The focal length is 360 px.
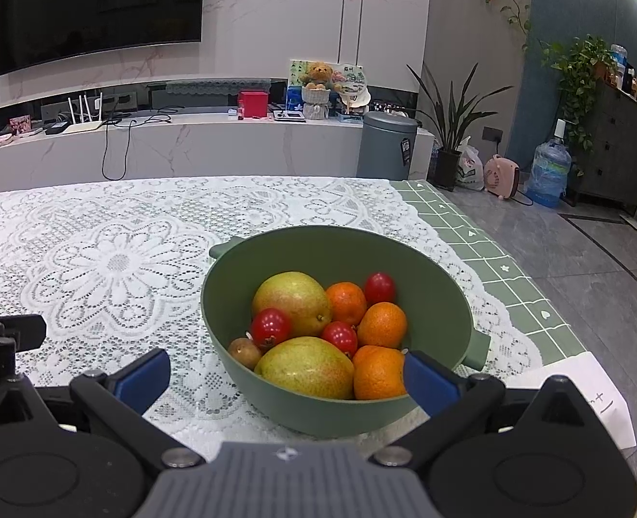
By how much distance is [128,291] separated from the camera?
0.35 m

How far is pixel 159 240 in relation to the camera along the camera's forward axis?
441mm

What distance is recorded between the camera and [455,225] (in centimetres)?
57.8

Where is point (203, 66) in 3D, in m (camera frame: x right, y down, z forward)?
(-0.562, -0.975, 1.580)

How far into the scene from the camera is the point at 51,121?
4.846 ft

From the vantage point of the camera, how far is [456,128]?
5.995 ft

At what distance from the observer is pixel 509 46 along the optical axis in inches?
69.61

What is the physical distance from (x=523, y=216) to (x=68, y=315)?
2.11 m

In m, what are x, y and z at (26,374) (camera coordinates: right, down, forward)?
(-0.257, 0.102, 0.232)

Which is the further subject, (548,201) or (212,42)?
(548,201)

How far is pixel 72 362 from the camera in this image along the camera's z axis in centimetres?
25.7

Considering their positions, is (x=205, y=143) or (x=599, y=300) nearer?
(x=599, y=300)

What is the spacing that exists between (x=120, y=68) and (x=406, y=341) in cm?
189.3

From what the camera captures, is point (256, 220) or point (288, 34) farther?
point (288, 34)

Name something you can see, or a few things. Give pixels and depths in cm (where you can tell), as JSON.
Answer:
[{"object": "green bowl", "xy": [426, 263], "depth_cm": 31.0}, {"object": "white lace tablecloth", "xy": [99, 256]}, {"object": "small brown fruit", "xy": [244, 352]}, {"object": "grey tiled floor", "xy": [584, 270], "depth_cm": 139.7}]

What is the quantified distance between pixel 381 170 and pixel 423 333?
4.520ft

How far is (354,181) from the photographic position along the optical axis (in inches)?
27.34

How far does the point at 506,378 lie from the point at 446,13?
2096 mm
